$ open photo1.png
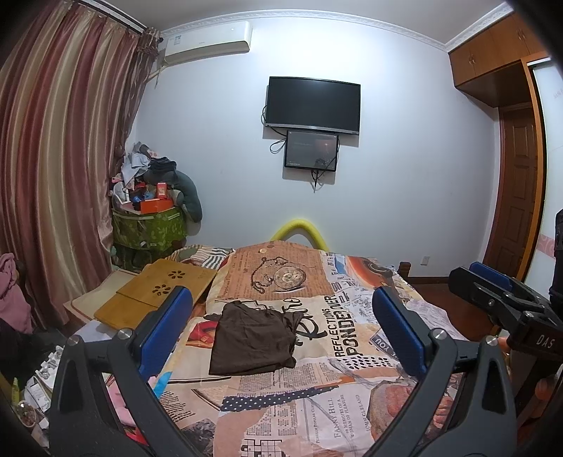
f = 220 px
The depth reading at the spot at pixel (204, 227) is 1.87 m.
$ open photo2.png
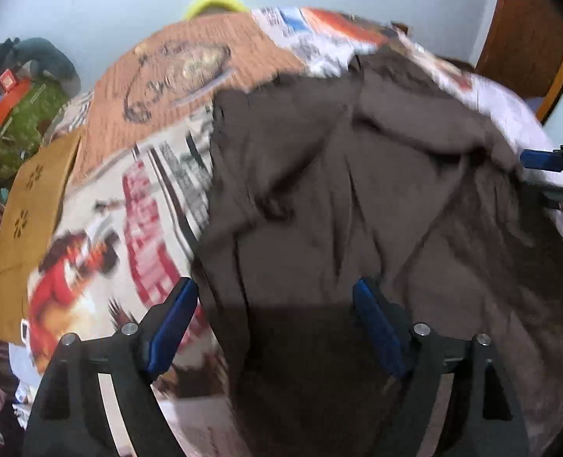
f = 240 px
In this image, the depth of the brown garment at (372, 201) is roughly 0.13 m.
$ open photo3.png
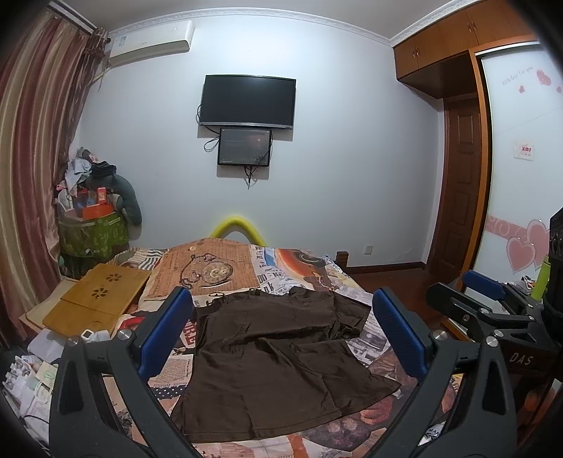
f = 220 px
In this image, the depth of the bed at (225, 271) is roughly 0.84 m.
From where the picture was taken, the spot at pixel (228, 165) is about 1.59 m away.
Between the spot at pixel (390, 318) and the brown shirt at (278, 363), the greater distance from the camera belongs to the brown shirt at (278, 363).
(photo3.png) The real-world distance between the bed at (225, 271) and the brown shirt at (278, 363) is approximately 0.55 m.
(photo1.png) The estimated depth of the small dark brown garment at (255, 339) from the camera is 0.44 m.
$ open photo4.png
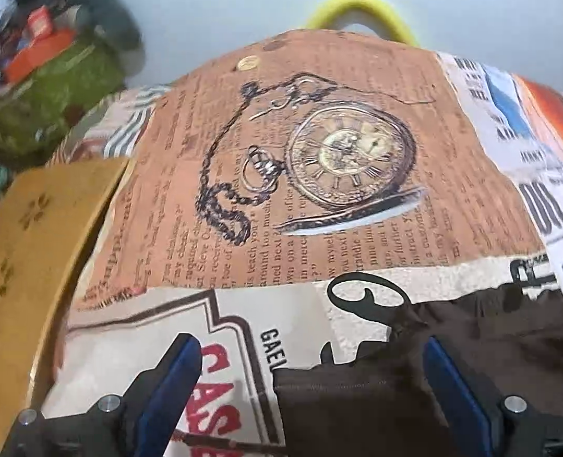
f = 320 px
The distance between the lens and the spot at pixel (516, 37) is 0.83 m.
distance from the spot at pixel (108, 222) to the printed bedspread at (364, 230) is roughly 0.28 m
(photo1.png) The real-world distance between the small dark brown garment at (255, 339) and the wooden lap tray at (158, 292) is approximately 0.50 m.
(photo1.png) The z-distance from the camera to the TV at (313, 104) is 1.47 m.
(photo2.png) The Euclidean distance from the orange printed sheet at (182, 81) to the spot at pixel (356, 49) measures 0.28 m.
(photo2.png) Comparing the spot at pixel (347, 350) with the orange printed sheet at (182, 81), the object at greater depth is the orange printed sheet at (182, 81).
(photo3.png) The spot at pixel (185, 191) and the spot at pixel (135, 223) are 0.54 m apart.
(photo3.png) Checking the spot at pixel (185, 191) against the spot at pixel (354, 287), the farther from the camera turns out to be the spot at pixel (185, 191).
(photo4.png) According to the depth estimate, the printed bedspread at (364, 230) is 0.25 m from the camera.
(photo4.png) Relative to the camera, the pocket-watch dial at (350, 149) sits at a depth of 0.30 m.
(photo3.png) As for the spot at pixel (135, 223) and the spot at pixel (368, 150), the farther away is the spot at pixel (368, 150).
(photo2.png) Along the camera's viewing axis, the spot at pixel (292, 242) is 0.13 m out.
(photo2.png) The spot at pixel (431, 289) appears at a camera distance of 0.11 m.
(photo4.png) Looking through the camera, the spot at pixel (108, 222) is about 0.33 m away.
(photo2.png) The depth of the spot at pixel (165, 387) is 0.12 m.
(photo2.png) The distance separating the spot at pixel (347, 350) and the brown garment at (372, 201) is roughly 0.09 m.
